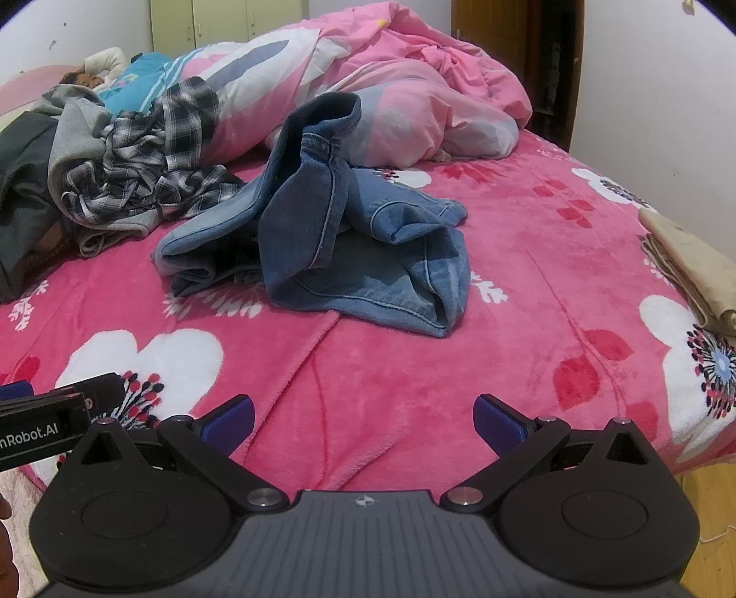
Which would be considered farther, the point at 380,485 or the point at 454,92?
the point at 454,92

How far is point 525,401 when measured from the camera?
21.2cm

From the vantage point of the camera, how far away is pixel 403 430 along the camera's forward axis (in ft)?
0.672

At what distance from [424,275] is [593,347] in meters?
0.160

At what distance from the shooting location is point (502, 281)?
320 mm

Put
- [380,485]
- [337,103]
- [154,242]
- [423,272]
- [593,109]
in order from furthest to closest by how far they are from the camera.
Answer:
1. [593,109]
2. [154,242]
3. [423,272]
4. [337,103]
5. [380,485]

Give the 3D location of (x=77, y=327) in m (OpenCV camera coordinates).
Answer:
(-0.318, 0.012, 0.281)

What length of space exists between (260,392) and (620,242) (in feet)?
1.666

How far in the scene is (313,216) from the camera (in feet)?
0.803

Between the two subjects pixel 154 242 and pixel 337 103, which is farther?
pixel 154 242

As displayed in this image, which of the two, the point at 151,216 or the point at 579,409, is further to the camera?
the point at 151,216

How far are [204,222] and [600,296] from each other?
1.316 ft

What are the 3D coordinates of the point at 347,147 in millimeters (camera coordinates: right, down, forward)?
(-30, -298, 559)

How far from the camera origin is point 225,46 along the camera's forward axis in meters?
0.671

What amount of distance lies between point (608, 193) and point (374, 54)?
59.5 cm

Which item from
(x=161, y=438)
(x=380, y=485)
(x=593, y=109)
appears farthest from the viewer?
(x=593, y=109)

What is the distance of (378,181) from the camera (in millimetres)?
342

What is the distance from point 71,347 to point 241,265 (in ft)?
0.696

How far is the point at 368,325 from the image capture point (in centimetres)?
27.6

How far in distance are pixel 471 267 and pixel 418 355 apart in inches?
5.43

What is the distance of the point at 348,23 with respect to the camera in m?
0.596

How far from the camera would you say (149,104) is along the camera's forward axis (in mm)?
590

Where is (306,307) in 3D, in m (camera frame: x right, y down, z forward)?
(-0.049, -0.007, 0.289)
